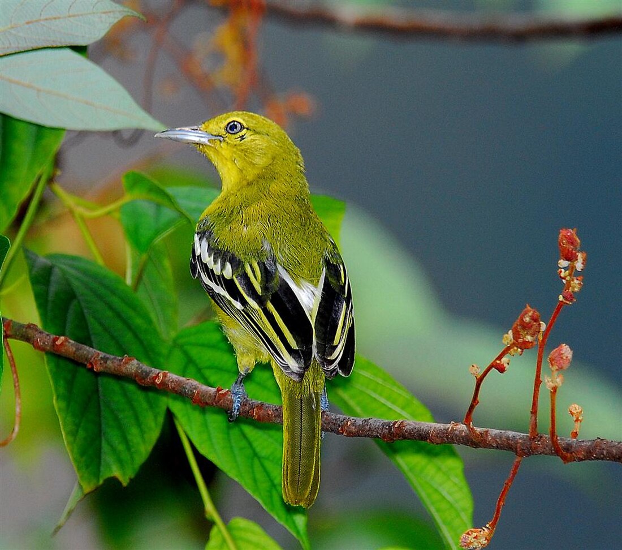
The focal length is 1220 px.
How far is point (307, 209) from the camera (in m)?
0.38
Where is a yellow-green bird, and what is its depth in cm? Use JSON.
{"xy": [274, 279], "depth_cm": 35.5}
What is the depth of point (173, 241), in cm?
48.6
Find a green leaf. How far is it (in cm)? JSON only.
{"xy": [91, 395], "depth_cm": 34.2}
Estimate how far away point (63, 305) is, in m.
0.35
